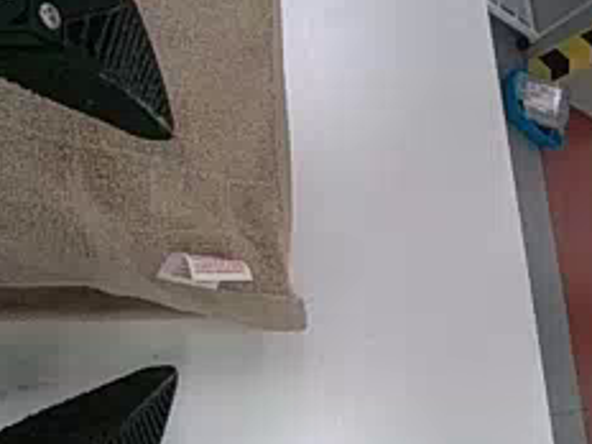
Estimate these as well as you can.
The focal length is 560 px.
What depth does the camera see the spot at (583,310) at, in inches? 81.2 in
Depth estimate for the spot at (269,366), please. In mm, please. 261 mm
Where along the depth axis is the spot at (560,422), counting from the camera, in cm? 177.4 cm
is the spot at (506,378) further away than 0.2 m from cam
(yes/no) yes
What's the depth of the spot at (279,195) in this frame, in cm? 26.2 cm
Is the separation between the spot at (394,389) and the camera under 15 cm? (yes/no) no
